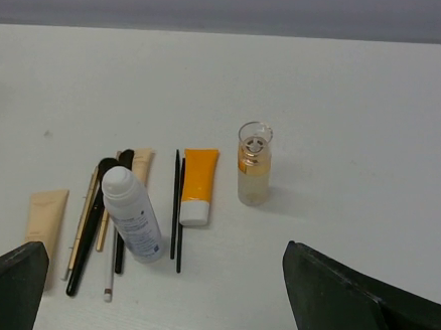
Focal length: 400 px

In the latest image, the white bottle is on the left.
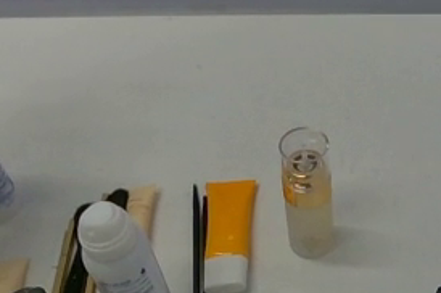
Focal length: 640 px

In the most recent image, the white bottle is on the left.
